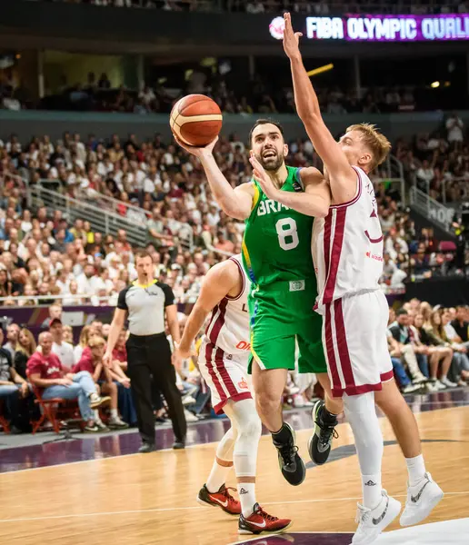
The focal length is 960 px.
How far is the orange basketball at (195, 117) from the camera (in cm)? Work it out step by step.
Opposite edges: (195, 94), (195, 147)
Physical size ≈ 30.7 cm
Apparent size = 147 − 94 = 53 px
Depth = focal length × physical size / apparent size = 960 × 30.7 / 53 = 556.1 cm
